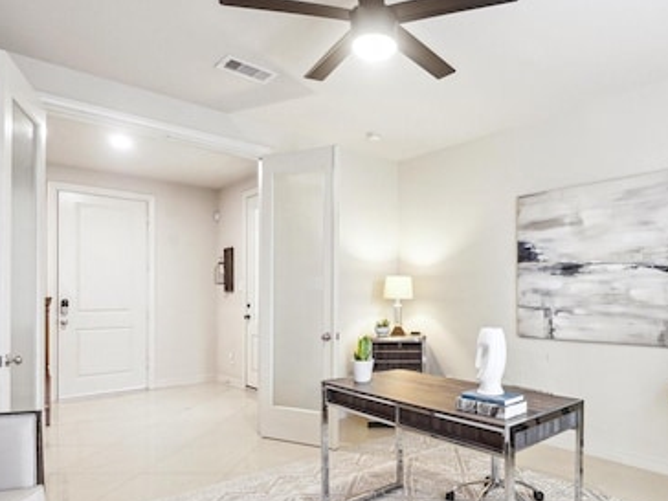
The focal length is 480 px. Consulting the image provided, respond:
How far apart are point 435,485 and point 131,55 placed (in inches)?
130

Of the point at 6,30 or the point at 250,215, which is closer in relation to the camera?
the point at 6,30

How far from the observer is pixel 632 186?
3.13m

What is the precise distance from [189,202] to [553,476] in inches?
224

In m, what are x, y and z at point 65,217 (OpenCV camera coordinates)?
(-2.97, -0.32, 6.21)

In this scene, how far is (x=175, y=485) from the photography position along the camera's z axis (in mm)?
3170

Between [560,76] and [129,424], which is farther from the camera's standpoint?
[129,424]

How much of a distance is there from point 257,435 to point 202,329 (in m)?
3.00

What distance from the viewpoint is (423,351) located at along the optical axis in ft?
14.7

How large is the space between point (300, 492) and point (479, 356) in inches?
63.8

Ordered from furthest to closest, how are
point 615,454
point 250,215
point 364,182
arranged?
point 250,215
point 364,182
point 615,454

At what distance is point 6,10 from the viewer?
9.92ft

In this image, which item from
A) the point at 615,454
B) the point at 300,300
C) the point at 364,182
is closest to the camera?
the point at 615,454

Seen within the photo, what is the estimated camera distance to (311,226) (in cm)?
419

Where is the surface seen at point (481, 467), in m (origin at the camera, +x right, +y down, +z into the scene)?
(1.04, 1.52, 3.13)

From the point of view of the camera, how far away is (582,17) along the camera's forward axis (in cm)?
250

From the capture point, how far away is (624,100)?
3.26 meters

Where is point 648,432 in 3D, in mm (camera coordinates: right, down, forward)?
(2173, 1251, 2915)

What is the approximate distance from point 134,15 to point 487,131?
272 cm

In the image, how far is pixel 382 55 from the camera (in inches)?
92.6

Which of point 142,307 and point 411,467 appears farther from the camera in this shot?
point 142,307

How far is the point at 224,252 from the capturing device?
691cm

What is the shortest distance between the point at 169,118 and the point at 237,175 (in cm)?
225
